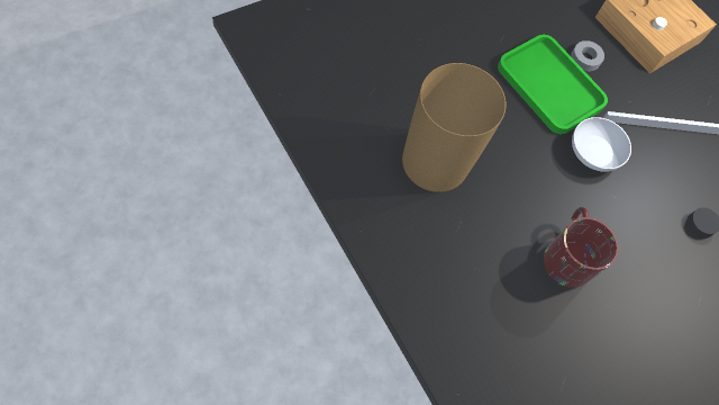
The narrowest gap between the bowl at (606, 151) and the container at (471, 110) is 197mm.
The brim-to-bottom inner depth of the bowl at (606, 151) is 31mm.
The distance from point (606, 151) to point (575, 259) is 308mm.
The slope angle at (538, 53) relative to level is 0 degrees.
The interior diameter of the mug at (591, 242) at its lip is 86mm.
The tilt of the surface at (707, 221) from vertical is 90 degrees.
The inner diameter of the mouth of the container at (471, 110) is 136mm.
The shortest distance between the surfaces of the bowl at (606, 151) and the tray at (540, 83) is 9mm.
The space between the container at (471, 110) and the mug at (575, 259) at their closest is 188mm.
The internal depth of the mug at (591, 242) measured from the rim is 88mm.
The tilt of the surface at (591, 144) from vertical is 90 degrees.
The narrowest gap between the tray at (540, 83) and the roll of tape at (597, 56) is 11mm.
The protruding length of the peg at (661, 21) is 12mm.
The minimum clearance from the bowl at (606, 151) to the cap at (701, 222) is 153mm.
